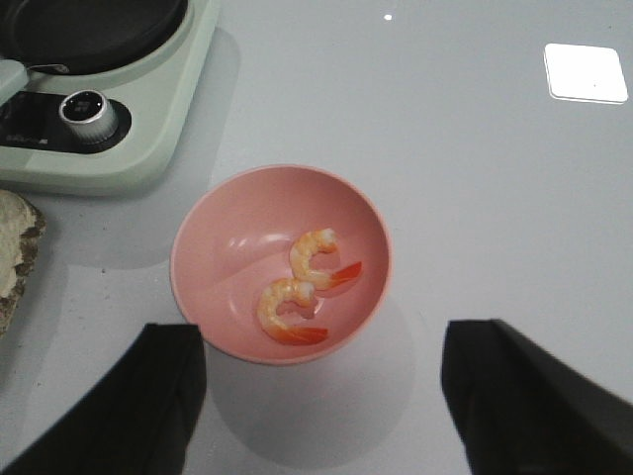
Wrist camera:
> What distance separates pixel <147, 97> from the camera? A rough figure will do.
About 0.36 m from the camera.
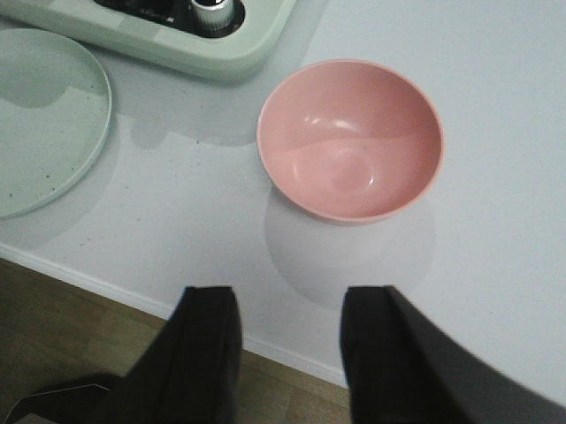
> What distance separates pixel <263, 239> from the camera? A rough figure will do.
About 0.35 m from the camera.
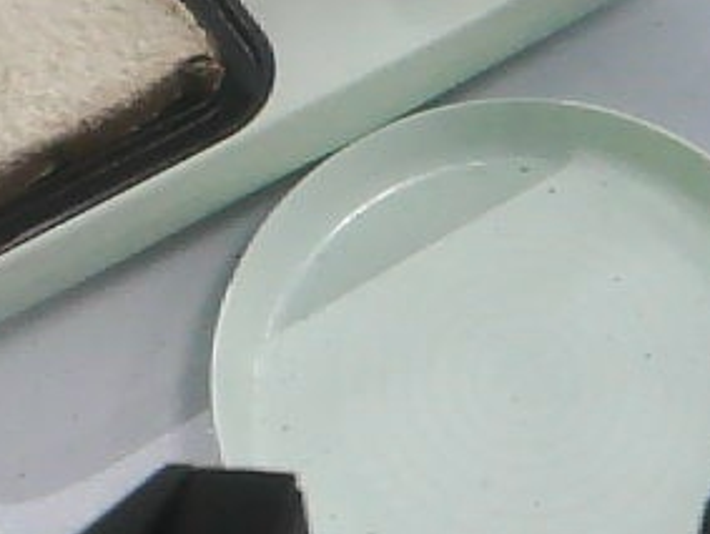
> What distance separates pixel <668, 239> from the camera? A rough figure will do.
About 0.39 m from the camera.
